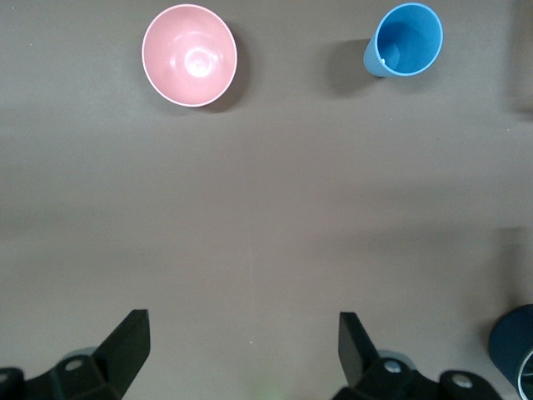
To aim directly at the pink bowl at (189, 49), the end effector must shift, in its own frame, up.
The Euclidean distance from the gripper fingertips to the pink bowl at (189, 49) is 44.9 centimetres.
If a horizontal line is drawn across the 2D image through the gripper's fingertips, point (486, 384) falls below it.
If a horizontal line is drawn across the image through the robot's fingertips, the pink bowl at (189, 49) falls above it.
